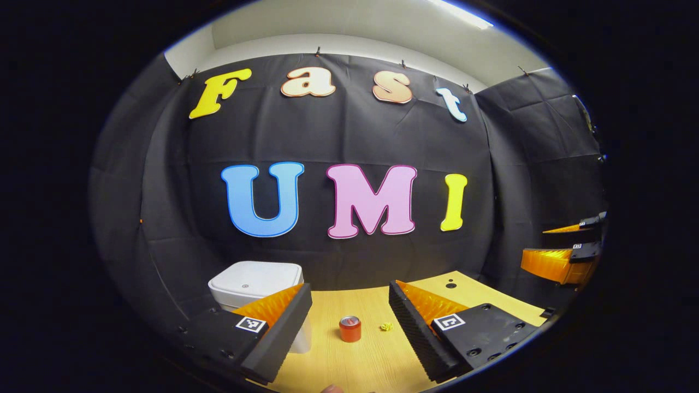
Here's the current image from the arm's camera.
Relative to the camera, pixel (257, 192) sits at a depth of 603 millimeters.
Pixel (444, 121) and pixel (270, 155) sit about 817 millimeters from each other.
The distance between the lens and pixel (270, 155) is 603 millimeters.
Measured in 3D, the distance from pixel (486, 213) to pixel (395, 219) is 574 millimeters.
